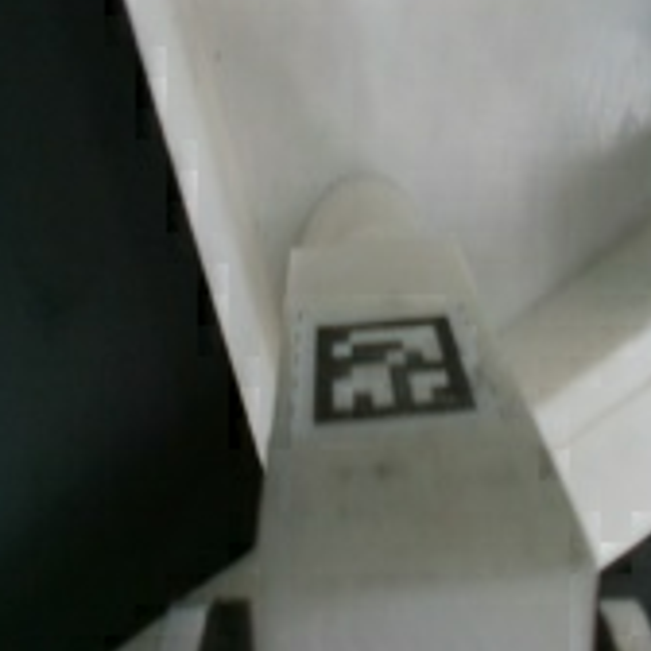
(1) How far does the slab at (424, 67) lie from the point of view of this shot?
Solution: 5.3 inches
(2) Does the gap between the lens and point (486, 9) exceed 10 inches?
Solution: no
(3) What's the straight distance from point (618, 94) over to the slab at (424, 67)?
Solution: 1.8 inches
